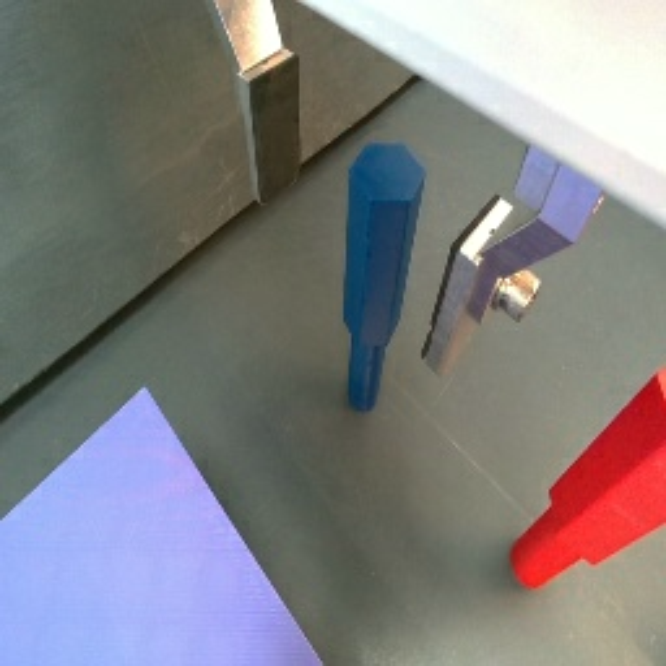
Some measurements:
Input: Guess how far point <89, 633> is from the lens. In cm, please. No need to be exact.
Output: 11cm
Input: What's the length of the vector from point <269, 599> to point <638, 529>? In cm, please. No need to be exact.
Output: 10cm
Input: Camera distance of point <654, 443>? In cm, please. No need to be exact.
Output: 9cm
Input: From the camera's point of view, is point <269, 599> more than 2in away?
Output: yes
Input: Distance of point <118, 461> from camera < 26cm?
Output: yes
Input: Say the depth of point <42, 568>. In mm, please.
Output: 114mm
